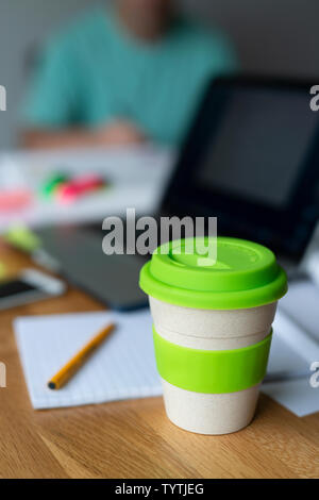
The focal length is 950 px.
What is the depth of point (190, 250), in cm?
67.2
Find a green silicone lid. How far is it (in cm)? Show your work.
Location: (214, 279)
Endpoints: (140, 273), (286, 278)
Span in the image = sqrt((286 - 140)^2 + (278 - 273)^2) = 146 px
True span ≈ 9.7 cm
Depth = focal length * true span / span in the image = 950 * 9.7 / 146 = 63.1 cm
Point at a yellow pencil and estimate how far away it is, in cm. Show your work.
Location: (79, 360)
Endpoints: (50, 388), (113, 325)
Span in the image = sqrt((113 - 50)^2 + (388 - 325)^2) = 89 px
True span ≈ 7.1 cm
Depth = focal length * true span / span in the image = 950 * 7.1 / 89 = 75.8 cm
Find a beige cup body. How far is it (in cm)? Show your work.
Location: (211, 339)
Endpoints: (210, 433), (212, 310)
Span in the image = sqrt((212 - 210)^2 + (433 - 310)^2) = 123 px
True span ≈ 8.4 cm
Depth = focal length * true span / span in the image = 950 * 8.4 / 123 = 64.9 cm
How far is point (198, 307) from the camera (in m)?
0.62
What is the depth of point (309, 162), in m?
0.95
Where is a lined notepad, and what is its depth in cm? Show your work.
Location: (100, 369)
Endpoints: (19, 353), (154, 361)
Span in the image = sqrt((154 - 19)^2 + (361 - 353)^2) = 135 px
True span ≈ 11.1 cm
Depth = focal length * true span / span in the image = 950 * 11.1 / 135 = 78.1 cm
